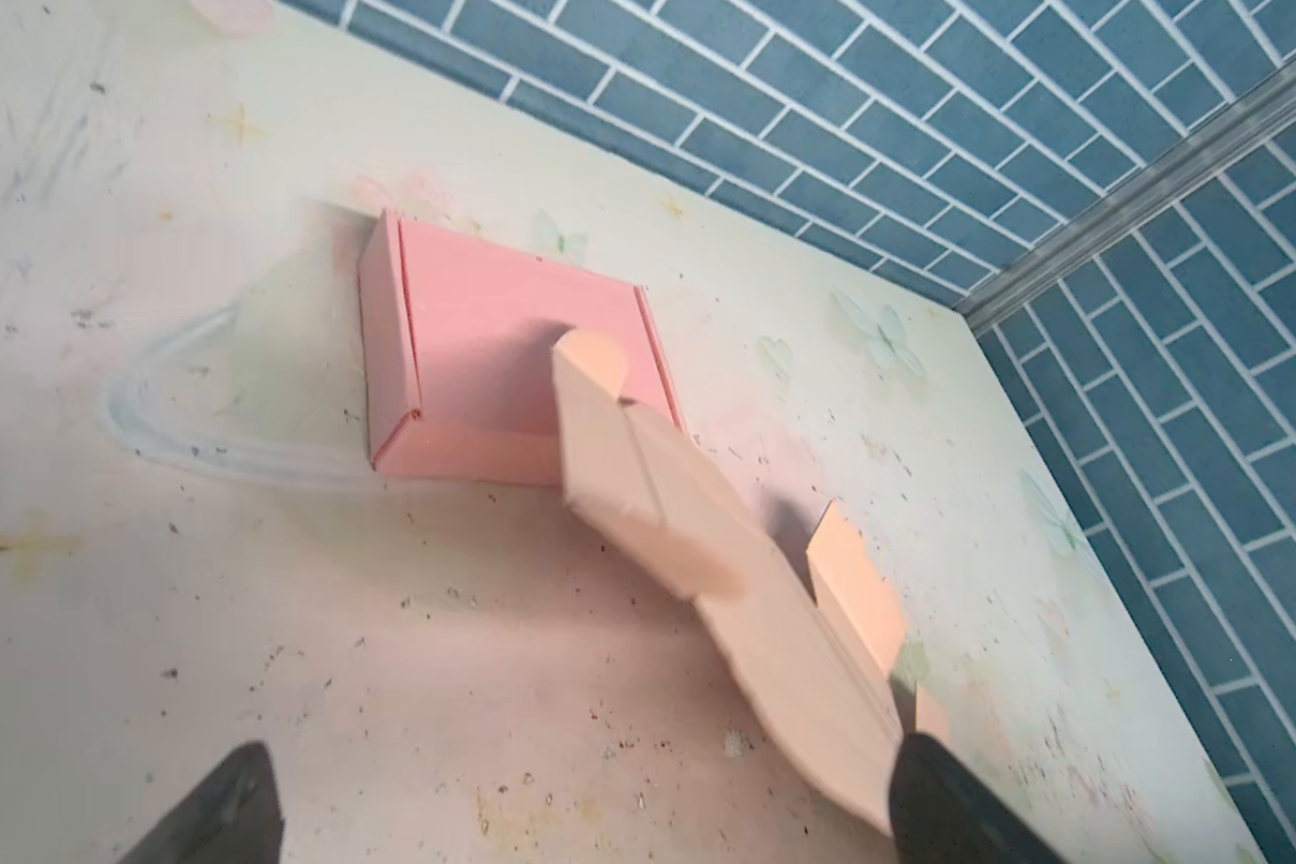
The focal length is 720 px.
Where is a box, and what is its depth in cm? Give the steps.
Pixel: (473, 309)
Endpoints: (513, 482), (526, 253)
Apparent size = sqrt((526 - 513)^2 + (482 - 253)^2) = 229 px
Real size: about 10.9 cm
Distance = focal length * real size / apparent size = 720 * 10.9 / 229 = 34.3 cm
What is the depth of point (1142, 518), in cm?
72.6
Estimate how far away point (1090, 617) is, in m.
0.619
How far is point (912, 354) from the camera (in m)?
0.708
